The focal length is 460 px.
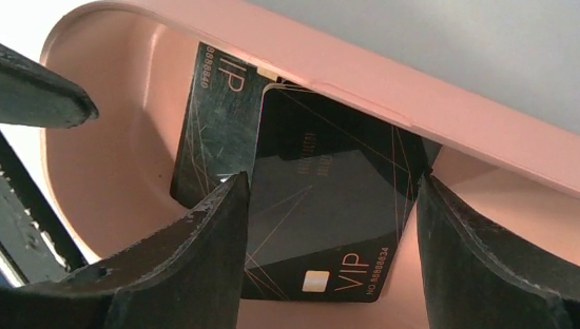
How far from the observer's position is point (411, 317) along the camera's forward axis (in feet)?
0.570

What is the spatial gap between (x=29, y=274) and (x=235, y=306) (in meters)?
0.216

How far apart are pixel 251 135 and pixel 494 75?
0.270 feet

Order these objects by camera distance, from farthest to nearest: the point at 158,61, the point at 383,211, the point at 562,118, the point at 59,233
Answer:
the point at 59,233, the point at 158,61, the point at 383,211, the point at 562,118

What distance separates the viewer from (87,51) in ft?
0.483

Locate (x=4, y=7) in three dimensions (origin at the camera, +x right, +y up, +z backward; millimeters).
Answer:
(-117, 65, -196)

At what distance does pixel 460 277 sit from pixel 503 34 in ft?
0.242

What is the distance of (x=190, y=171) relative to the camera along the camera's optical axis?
0.598ft

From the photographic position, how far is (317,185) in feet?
0.490

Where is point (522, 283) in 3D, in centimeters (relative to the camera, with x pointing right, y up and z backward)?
(3.4, -1.7, -6.4)

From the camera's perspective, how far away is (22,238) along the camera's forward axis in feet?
0.884

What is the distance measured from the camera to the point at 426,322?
0.172 meters

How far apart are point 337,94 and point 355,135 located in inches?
1.47

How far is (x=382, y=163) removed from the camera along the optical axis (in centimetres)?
14.1

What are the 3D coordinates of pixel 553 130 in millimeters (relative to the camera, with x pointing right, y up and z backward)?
(77, 10, -125)

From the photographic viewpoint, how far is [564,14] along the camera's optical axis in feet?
0.375

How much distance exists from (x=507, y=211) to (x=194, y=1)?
0.119 m

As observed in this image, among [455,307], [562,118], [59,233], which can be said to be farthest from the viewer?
[59,233]

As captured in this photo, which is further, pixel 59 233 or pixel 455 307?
pixel 59 233

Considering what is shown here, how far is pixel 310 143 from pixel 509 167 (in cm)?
6.3

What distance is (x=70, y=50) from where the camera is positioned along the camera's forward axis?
14.2cm

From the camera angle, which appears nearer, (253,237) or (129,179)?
(253,237)

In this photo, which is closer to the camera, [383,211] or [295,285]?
[383,211]
